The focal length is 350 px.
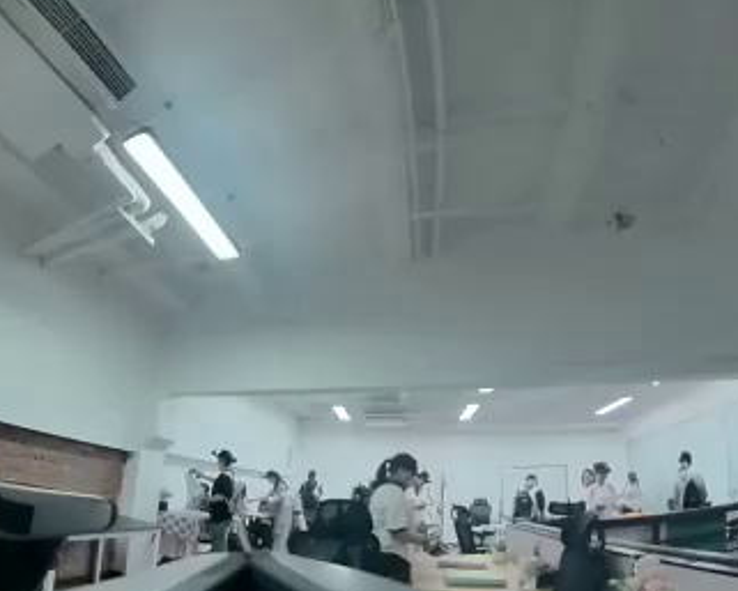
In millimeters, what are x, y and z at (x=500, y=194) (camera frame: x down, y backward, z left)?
(-874, -3116, -1133)

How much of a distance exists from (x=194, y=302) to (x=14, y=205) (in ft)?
7.112

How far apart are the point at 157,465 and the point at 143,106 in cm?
341.5

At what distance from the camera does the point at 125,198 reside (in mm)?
1739

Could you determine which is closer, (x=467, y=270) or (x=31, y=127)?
(x=31, y=127)

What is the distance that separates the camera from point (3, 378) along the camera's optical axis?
156.1 cm

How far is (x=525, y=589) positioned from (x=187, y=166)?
11.115ft

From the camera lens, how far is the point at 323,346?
327.2 cm

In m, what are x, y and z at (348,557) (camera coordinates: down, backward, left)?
(1.283, -1.429, 0.024)

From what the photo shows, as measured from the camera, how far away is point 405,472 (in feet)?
7.098

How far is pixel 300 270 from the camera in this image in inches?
140.90

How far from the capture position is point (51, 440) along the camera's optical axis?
74.87 inches

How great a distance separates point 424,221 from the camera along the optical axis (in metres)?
3.165

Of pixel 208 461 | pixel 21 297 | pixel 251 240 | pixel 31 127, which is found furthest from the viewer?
pixel 208 461

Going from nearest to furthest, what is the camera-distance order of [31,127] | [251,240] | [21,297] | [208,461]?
1. [31,127]
2. [21,297]
3. [251,240]
4. [208,461]

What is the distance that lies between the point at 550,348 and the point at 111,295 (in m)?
4.184

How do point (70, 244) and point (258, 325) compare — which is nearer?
point (70, 244)

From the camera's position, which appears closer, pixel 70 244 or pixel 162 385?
pixel 70 244

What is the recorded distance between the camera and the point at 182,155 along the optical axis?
2.265 meters

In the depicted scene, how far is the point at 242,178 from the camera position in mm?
2570

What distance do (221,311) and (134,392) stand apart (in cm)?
132.5

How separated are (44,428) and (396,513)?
2835 millimetres

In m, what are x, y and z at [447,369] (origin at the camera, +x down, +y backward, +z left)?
(0.625, -3.107, -0.701)
